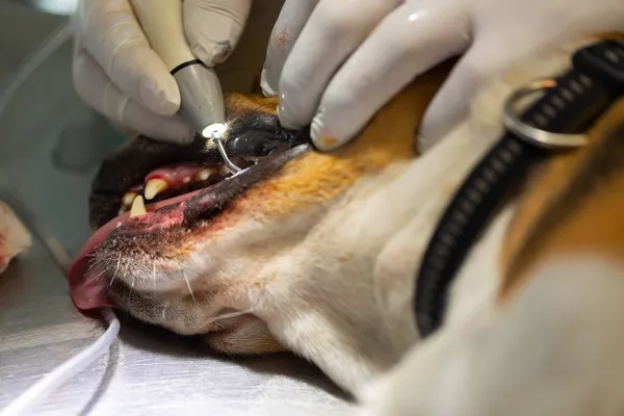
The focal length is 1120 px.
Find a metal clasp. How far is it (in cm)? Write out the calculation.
Pixel: (534, 131)
Endpoints: (509, 97), (579, 147)
Apparent size = √((579 - 509)² + (147 - 97)²) = 86 px
Physical size ≈ 3.2 cm
Depth = focal length · physical size / apparent size = 1120 · 3.2 / 86 = 41.7 cm
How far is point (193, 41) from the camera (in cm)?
60.2
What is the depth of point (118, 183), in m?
0.619
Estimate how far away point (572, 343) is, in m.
0.377
